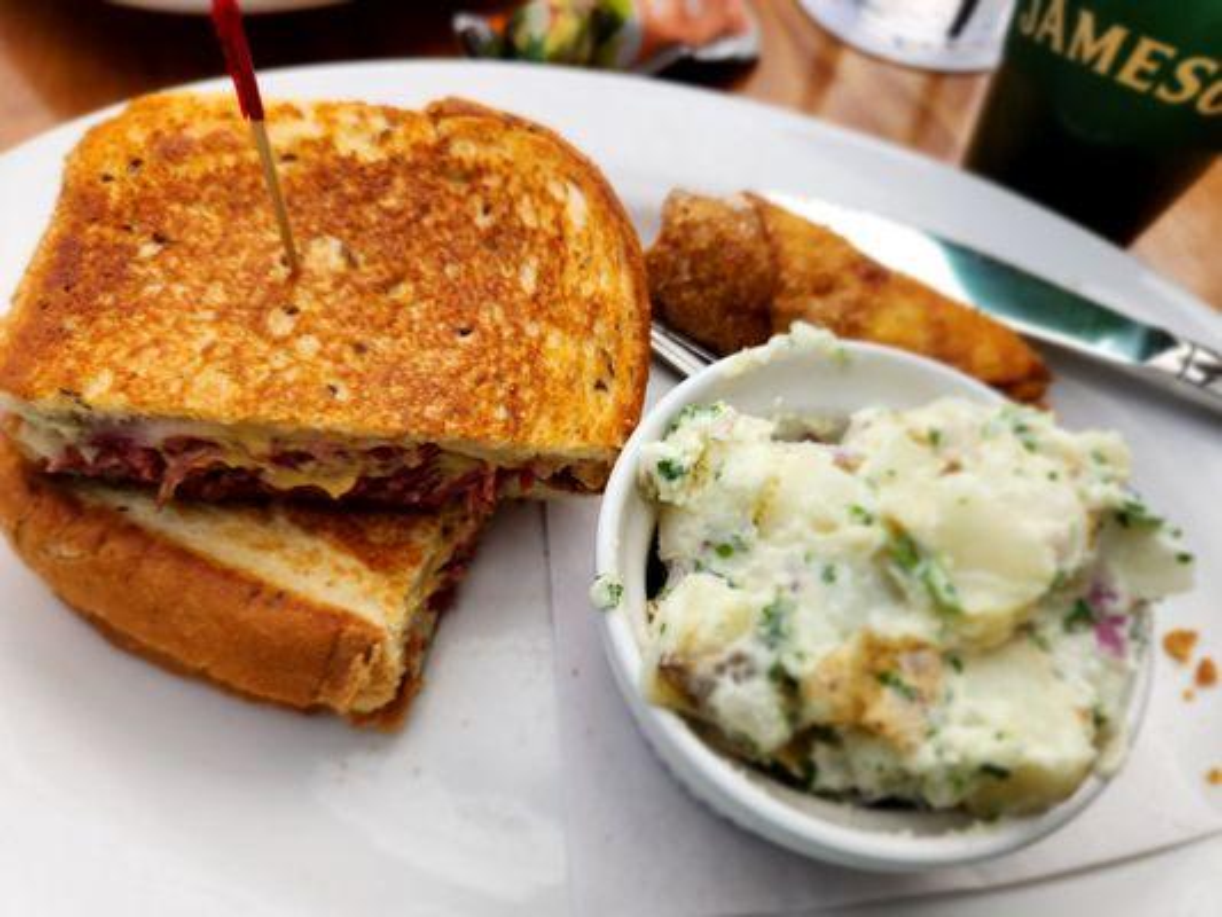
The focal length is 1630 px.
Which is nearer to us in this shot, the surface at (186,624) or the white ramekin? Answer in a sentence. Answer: The white ramekin is closer to the camera.
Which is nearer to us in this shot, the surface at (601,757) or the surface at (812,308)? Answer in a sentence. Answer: The surface at (601,757) is closer to the camera.
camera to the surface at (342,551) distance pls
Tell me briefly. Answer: About 311mm from the camera.
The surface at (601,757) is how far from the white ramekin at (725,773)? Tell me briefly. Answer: Somewhere around 50mm.
